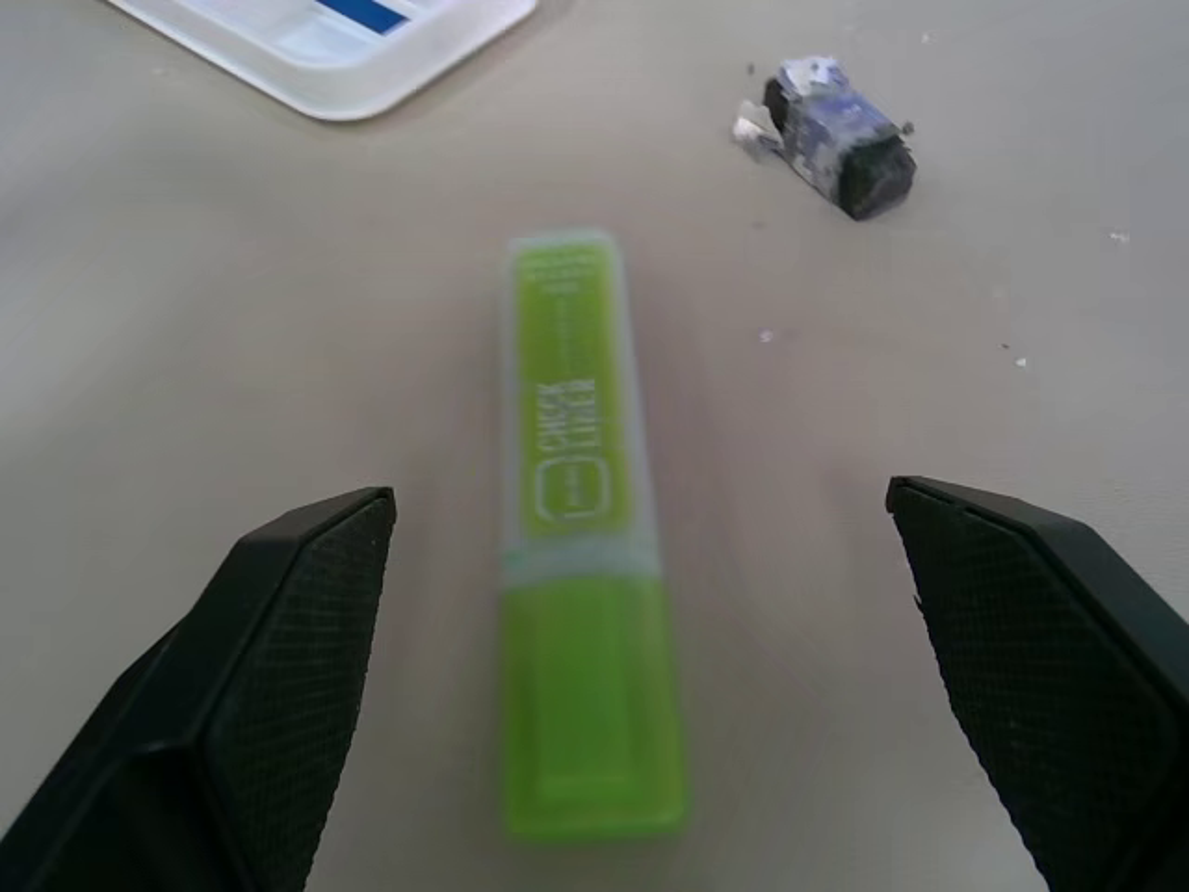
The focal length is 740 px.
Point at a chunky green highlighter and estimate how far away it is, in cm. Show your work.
Location: (578, 539)
Edges: (503, 535), (655, 533)
Size in pixels = √((655 - 503)² + (535 - 533)²) = 152 px
Real size ≈ 2.2 cm
Distance = focal length × real size / size in pixels = 740 × 2.2 / 152 = 10.7 cm
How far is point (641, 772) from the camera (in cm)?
8.9
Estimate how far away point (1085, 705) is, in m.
0.06
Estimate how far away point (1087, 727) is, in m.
0.06
